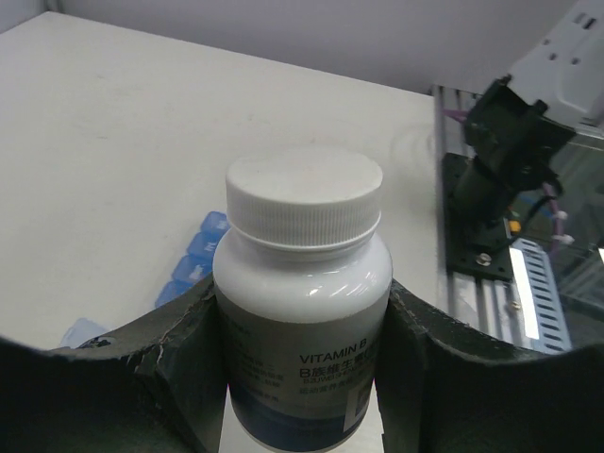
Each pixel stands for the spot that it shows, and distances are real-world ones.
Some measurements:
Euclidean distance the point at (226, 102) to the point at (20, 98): 11 in
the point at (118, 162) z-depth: 17 in
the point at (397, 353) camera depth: 4 in
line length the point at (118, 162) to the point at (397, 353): 17 in
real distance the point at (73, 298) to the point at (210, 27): 22 in
